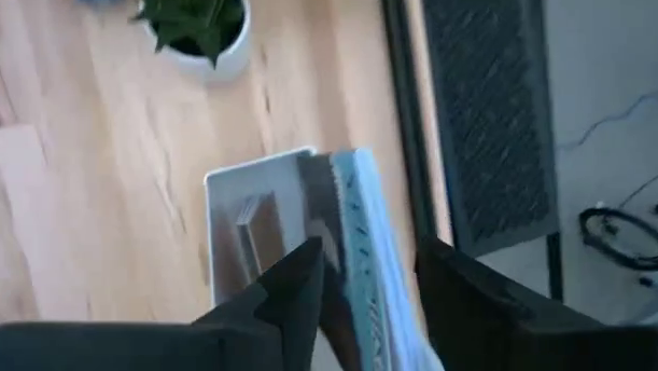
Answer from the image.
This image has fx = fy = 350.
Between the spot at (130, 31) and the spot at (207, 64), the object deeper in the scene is the spot at (130, 31).
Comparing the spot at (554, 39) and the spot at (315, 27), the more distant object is the spot at (554, 39).
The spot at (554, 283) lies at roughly 1.40 metres from the camera.
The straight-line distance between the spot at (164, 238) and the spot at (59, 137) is 0.12 metres.
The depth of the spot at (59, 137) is 0.31 metres.
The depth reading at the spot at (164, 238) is 0.33 metres.
